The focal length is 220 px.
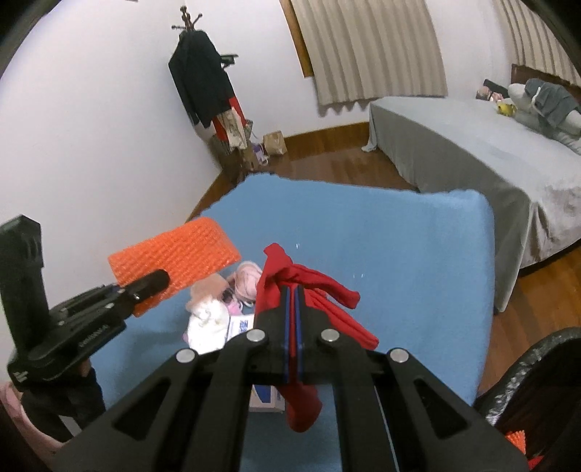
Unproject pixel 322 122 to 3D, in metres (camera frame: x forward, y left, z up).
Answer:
(2.203, -0.335, 1.282)

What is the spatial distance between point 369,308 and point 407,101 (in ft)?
5.72

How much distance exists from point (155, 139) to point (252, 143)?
128.2 centimetres

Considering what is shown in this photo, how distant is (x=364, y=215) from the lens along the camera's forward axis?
36.1 cm

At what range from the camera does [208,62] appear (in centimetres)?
102.4

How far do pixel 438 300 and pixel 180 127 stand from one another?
1742mm

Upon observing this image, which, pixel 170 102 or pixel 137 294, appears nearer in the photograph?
pixel 137 294

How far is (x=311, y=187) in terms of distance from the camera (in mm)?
482

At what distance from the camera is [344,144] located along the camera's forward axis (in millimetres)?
2163

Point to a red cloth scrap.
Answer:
(312,283)

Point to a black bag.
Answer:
[527, 378]

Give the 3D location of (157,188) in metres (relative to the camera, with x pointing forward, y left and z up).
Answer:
(1.091, 0.777, 0.289)

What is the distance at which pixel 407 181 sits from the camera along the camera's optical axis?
1343mm

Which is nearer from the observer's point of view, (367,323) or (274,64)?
(367,323)

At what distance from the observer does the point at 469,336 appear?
16.2 centimetres

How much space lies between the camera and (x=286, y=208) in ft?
1.46

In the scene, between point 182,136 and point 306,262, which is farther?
point 182,136

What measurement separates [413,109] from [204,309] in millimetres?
1562

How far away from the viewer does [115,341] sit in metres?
0.27
